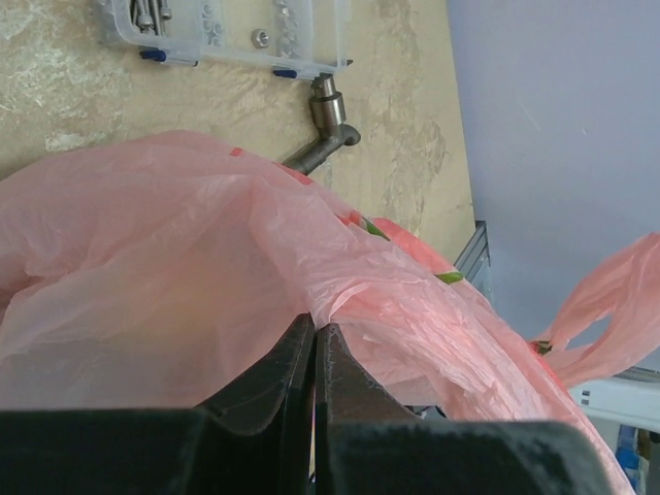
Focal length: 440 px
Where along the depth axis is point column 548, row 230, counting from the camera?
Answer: about 0.733 m
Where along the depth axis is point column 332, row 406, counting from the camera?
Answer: about 0.074 m
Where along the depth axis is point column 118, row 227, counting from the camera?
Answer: about 0.188 m
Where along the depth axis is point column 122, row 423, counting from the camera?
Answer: about 0.033 m
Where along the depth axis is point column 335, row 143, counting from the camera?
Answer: about 0.417 m
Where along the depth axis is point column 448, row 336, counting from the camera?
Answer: about 0.151 m
